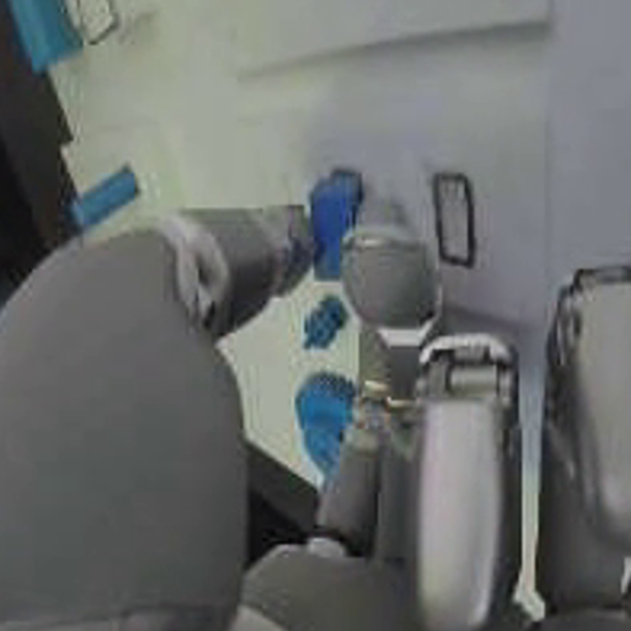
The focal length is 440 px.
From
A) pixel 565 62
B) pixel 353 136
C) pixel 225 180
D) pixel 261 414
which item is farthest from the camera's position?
pixel 261 414

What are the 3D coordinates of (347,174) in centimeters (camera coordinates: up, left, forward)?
(3.6, -1.0, 13.7)

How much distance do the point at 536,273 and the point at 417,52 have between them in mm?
59

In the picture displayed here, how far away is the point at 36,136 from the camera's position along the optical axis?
37.0cm

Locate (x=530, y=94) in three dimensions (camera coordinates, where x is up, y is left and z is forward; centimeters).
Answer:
(4.3, -5.3, 9.5)

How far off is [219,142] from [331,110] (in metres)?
0.07

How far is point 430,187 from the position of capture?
0.12 m

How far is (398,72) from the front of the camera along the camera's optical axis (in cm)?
11.4

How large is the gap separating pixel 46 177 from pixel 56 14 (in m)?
0.25

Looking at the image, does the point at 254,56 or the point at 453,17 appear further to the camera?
the point at 254,56

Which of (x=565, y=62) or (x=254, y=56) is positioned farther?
(x=254, y=56)

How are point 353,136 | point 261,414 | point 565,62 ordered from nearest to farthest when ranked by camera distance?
point 565,62 → point 353,136 → point 261,414

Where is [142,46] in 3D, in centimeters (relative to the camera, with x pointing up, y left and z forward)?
(10.2, 8.1, 18.2)

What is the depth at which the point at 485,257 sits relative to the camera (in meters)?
0.12

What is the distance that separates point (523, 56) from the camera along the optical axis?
0.09m

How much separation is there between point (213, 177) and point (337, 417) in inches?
4.26

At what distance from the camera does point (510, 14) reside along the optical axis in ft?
0.28

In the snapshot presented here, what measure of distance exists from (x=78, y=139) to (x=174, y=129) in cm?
13.6

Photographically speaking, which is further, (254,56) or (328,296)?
(328,296)

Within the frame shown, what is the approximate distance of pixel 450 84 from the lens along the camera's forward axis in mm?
106

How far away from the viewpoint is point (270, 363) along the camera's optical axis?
0.856 ft

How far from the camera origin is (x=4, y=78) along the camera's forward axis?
1.206 feet
